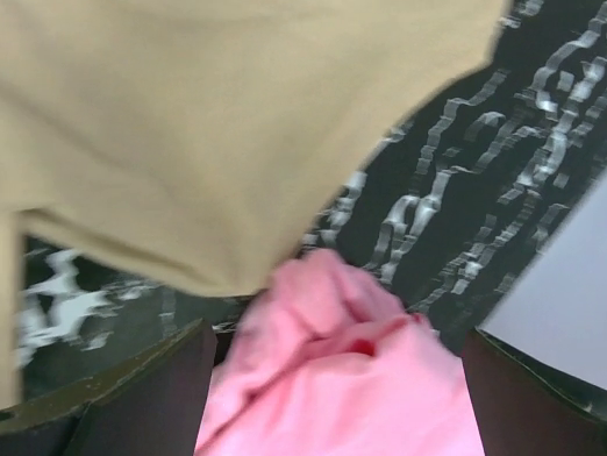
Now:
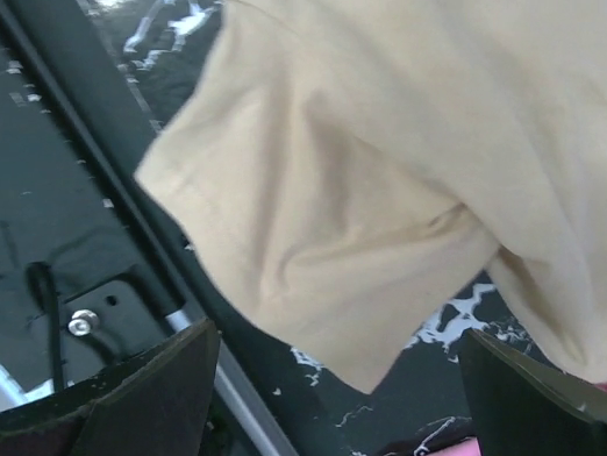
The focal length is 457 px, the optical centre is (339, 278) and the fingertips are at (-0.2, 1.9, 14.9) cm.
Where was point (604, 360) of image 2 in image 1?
[240, 268]
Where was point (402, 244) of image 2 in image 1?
out of view
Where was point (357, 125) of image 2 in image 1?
out of view
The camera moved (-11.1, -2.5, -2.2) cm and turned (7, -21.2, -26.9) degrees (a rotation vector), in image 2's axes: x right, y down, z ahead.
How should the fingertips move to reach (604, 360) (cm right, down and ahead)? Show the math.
In image 1: (240, 268)
Lens distortion: small
With the camera's turn undone = (240, 268) rotated by (-7, 21.2, 26.9) degrees = (407, 318)
Disparity in x = 407 - 604 = -197 px
Pixels from centre = 407 - 339 = 68 px
Depth = (focal length * move right - pixels from centre * move ahead) / disparity = (457 * (-11.1) - 68 * (-2.2)) / (-197) = (-5072.7 - (-149.6)) / (-197) = -4923.1 / (-197) = 25.0 cm
Right of the camera = (x - centre x) * depth / focal length = (604 - 339) * 25.0 / 457 = 14.5 cm
Down from the camera = (y - centre y) * depth / focal length = (360 - 278) * 25.0 / 457 = 4.5 cm
Offset = (right, down, depth) - fingertips = (14.5, 4.5, 25.0) - (-0.2, 1.9, 14.9) = (14.7, 2.6, 10.1) cm
Between the fingers? no
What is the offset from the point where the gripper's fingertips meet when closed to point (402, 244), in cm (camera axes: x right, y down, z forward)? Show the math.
In image 1: out of view, so can't triangulate
Estimated depth ~ 22.6 cm
Right of the camera = (x - centre x) * depth / focal length = (402 - 339) * 22.6 / 457 = 3.1 cm
Down from the camera = (y - centre y) * depth / focal length = (244 - 278) * 22.6 / 457 = -1.7 cm
Offset = (right, down, depth) - fingertips = (3.1, -1.7, 22.6) - (-0.2, 1.9, 14.9) = (3.3, -3.6, 7.7) cm
Between the fingers? no
